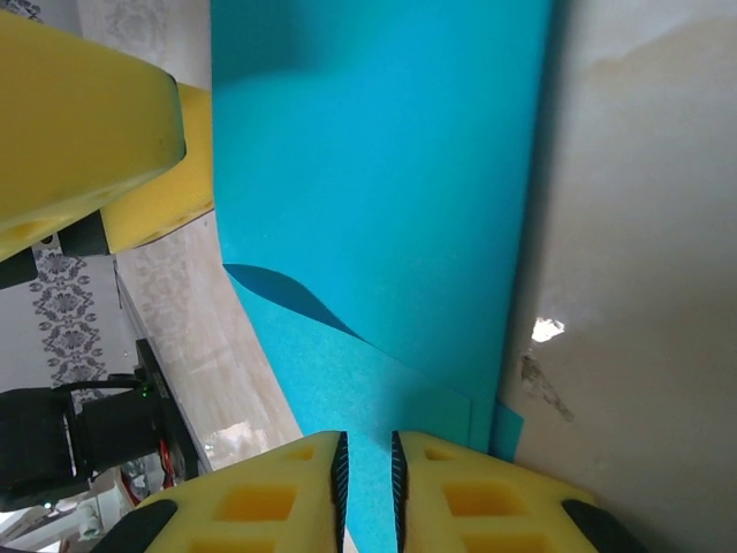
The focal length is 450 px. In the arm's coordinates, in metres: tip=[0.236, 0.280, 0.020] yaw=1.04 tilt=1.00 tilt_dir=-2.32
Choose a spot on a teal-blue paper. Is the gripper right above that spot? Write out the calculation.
Teal-blue paper: pixel (374, 121)
Going straight down, the gripper lands at: (389, 445)
Offset right in the image ≈ -0.001 m
Offset up in the image ≈ 0.064 m
Image right, in the arm's axes = (cos(yaw), sin(yaw)) = (cos(1.04), sin(1.04)) = (0.506, 0.862)
Image up, in the arm's axes = (-sin(yaw), cos(yaw)) = (-0.862, 0.506)
Move = offset right · image right + offset up · image up = -0.001 · (0.506, 0.862) + 0.064 · (-0.862, 0.506) = (-0.056, 0.032) m
Goal = tip + move = (0.236, 0.280) + (-0.056, 0.032) = (0.180, 0.312) m
Distance to move = √((-0.056)² + 0.032²) = 0.064 m
Lined up (within 0.02 m)? 0.064 ≥ 0.02, so no
